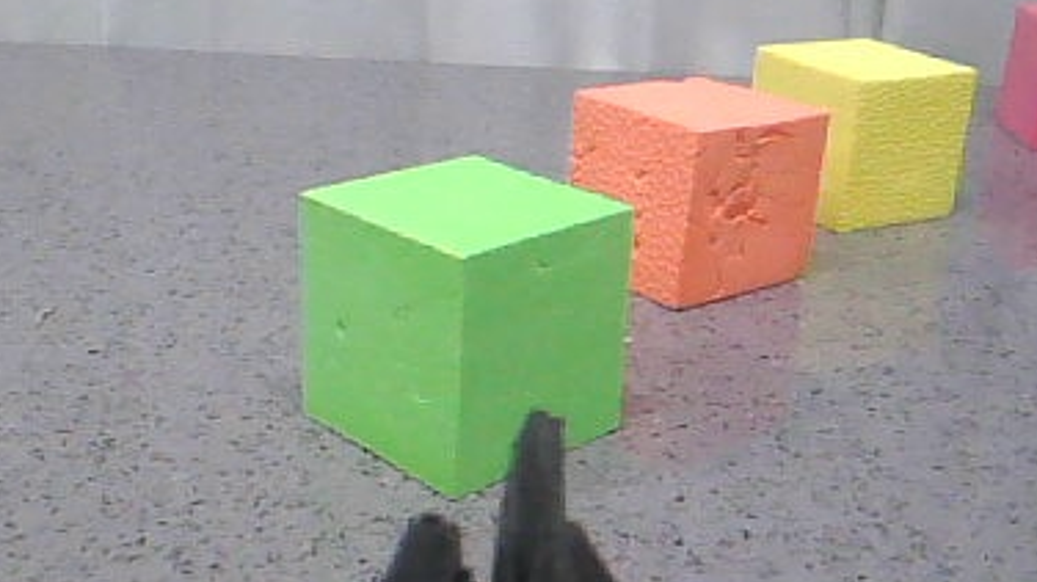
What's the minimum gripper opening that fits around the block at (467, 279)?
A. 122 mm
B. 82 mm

B. 82 mm

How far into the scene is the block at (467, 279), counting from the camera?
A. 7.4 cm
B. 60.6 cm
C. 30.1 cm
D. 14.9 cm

C. 30.1 cm

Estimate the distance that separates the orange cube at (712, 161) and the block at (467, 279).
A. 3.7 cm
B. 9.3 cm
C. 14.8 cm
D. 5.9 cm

C. 14.8 cm

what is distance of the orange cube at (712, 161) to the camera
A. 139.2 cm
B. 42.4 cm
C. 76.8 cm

B. 42.4 cm

